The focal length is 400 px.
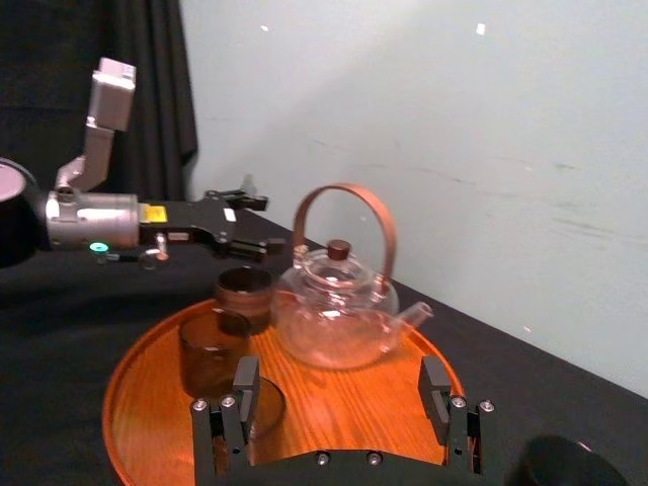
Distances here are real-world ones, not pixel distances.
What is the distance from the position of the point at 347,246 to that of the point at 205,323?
168mm

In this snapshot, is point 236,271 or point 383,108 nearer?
point 236,271

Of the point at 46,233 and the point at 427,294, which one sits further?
the point at 427,294

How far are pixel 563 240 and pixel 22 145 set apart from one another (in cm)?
112.7

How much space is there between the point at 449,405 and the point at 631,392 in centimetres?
41.9

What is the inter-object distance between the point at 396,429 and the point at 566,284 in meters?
0.29

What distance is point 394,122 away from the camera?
618 millimetres

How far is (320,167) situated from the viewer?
75.6 cm

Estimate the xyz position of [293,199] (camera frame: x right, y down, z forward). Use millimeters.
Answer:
(-69, -103, 836)

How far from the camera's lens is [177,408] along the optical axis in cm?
35.6

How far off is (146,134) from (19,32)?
0.32 metres

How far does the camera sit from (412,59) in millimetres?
572

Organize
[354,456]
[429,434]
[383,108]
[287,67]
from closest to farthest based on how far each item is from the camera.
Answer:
[354,456] < [429,434] < [383,108] < [287,67]

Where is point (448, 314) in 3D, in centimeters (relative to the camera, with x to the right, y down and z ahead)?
(17.3, 9.3, 56.7)

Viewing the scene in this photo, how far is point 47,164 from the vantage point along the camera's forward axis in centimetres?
97.2

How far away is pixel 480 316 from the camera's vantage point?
0.58 meters

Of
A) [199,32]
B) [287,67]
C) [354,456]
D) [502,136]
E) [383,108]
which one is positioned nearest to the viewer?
[354,456]

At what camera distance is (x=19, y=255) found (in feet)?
1.21

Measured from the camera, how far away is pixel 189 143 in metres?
1.07

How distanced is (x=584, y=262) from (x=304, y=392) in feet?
1.18

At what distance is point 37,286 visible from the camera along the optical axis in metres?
0.55

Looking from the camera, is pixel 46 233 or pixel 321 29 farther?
pixel 321 29

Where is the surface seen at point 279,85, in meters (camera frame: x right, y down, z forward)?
(-0.092, -0.327, 0.793)
